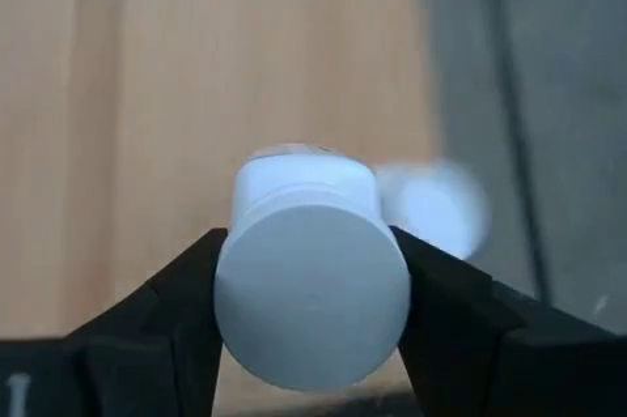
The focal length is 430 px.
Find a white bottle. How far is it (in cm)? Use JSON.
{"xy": [310, 272], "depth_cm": 8.2}
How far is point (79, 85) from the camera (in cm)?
36.2
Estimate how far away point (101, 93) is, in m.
0.366
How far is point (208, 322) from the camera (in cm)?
8.2
